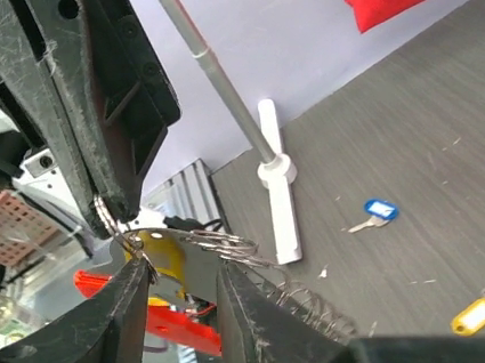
Is the gripper going to be short of the yellow-tagged key seen at (484, 309) even after moving 0.1 meters in the direction it points? (Y/N)
=> Y
Compute the lateral displacement of the yellow-tagged key seen at (484, 309) from the center of the fingertips.
=> right 0.300 meters
